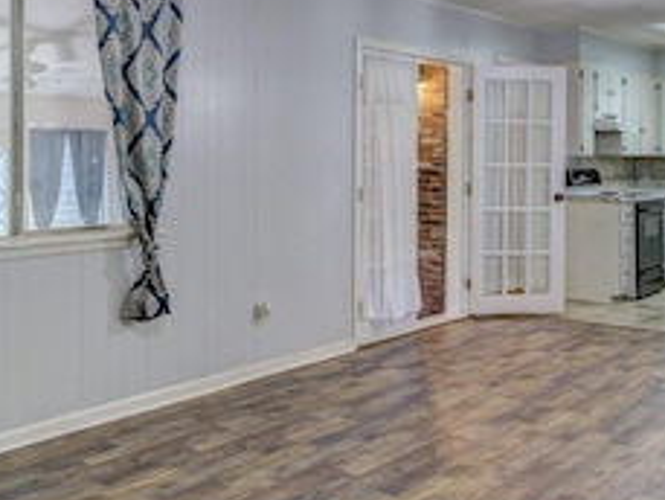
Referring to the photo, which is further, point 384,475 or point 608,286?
point 608,286

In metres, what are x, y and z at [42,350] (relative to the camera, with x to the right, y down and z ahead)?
(-1.31, 0.45, 3.80)

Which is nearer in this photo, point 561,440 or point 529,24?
point 561,440

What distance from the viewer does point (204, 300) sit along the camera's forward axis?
4.64 m

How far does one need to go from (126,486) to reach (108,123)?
1672 millimetres

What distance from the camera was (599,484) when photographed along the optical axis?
12.2ft

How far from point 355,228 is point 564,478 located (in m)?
2.37

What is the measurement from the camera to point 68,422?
3932 mm

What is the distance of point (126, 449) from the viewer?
3795 mm

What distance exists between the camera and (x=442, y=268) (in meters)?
7.03

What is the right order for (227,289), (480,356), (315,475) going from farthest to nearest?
(480,356) → (227,289) → (315,475)

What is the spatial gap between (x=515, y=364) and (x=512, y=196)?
1.92 m

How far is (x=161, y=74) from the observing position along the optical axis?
412 centimetres

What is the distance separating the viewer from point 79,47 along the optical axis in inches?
152

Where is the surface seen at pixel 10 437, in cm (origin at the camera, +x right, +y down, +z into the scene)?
(-140, 81, 368)

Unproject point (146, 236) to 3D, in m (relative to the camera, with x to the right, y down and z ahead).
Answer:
(-0.91, -0.07, 4.12)

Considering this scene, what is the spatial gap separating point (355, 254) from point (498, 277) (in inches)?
74.0

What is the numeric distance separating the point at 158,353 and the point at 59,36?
1.66m

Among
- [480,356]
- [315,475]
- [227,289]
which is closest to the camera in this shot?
[315,475]

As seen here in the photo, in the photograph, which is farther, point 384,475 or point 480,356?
point 480,356

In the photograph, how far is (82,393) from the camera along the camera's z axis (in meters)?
4.01

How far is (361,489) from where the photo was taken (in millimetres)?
3523

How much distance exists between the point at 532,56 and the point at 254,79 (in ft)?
13.0
